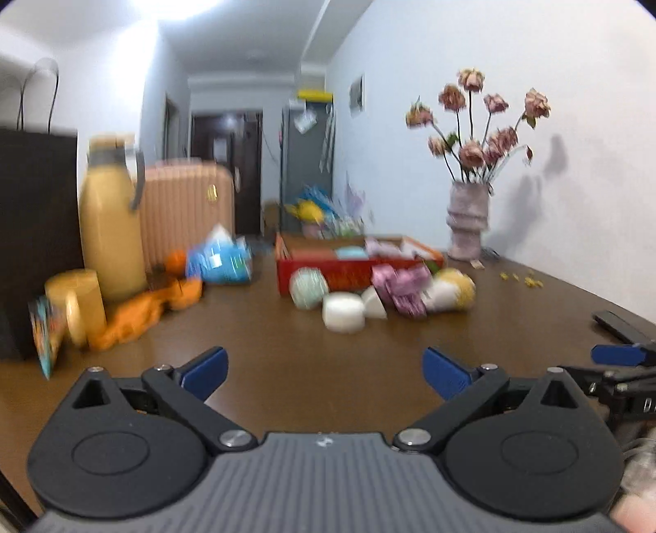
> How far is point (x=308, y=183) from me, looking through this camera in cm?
322.6 cm.
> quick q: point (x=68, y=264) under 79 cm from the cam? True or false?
True.
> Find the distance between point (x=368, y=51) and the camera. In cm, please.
196.5 cm.
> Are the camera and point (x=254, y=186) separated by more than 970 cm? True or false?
False.
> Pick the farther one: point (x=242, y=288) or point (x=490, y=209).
Point (x=490, y=209).
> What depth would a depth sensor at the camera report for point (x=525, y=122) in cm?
75.9 cm.
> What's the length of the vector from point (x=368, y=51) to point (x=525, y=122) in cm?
178.5 cm.
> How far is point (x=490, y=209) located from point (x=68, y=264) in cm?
124.3 cm.
